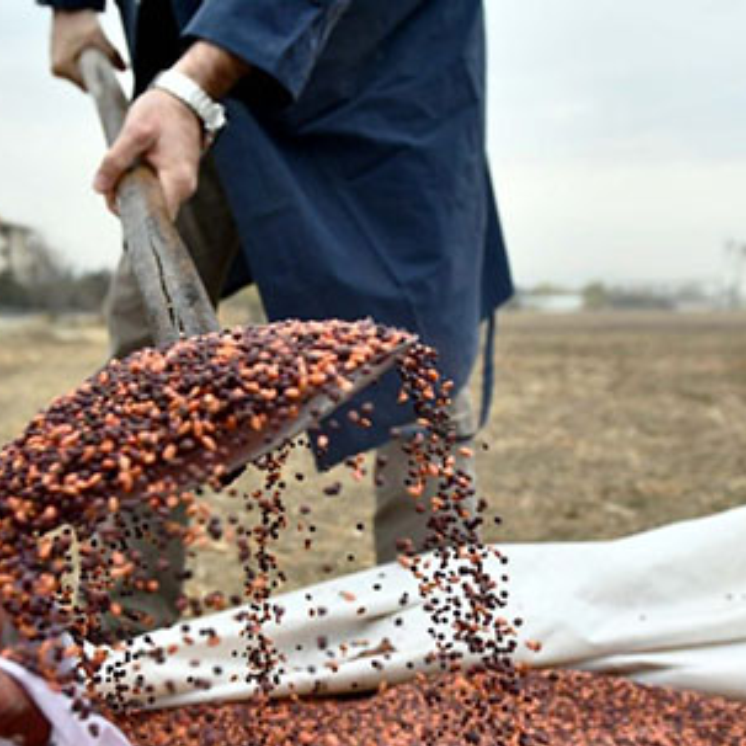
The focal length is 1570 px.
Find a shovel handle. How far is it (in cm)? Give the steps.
Position in the image: (148, 225)
Edges: (89, 50), (188, 336)
Apparent size = √((188 − 89)² + (336 − 50)²) = 303 px
Physical size ≈ 30.0 cm
Distance from the camera = focal length × physical size ÷ apparent size = 1570 × 30.0 ÷ 303 = 155.4 cm
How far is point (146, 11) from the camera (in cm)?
204.8
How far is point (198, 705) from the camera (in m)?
1.990
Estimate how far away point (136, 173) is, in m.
1.684
